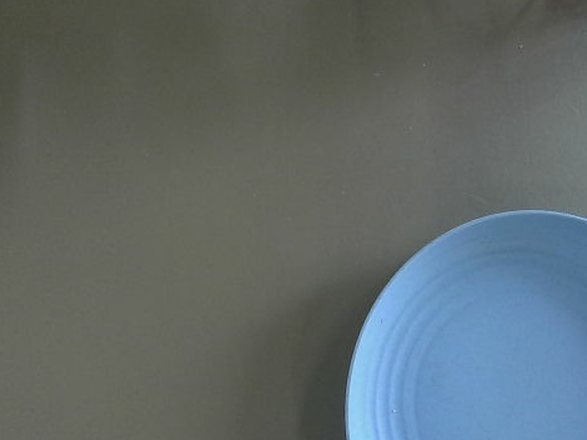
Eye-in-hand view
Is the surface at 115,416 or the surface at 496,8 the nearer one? surface at 115,416
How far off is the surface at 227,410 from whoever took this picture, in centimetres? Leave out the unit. 32.6
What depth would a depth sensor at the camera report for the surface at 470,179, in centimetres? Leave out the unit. 36.2
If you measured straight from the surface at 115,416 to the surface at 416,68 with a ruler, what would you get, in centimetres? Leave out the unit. 27.4
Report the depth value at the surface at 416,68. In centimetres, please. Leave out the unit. 37.0
